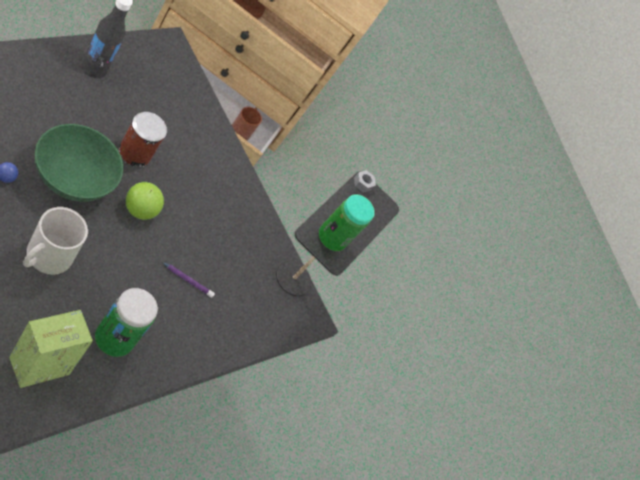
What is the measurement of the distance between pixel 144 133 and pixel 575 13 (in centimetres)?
242.5

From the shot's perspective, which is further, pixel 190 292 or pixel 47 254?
pixel 190 292

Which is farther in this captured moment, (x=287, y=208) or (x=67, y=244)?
(x=287, y=208)

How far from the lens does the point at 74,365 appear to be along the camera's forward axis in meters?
1.72

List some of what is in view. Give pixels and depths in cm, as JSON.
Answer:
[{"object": "nut", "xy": [368, 180], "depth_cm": 198.9}, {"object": "pen", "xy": [189, 279], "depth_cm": 197.3}]

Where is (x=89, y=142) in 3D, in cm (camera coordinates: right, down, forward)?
(-48.9, -20.7, 199.8)

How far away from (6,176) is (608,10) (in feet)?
8.66

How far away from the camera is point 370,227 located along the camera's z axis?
1.94m

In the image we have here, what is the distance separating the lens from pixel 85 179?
6.505 feet

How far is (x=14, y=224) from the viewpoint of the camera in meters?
1.86

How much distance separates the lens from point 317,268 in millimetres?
2962

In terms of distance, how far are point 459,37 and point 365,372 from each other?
171.6cm

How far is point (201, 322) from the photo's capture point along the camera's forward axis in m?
1.95

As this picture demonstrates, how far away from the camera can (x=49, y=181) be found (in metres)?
1.87

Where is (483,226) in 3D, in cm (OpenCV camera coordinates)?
(59.5, -4.9, 342.4)

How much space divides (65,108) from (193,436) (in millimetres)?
938

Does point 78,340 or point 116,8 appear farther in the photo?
point 116,8

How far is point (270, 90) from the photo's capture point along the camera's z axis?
2.94 metres
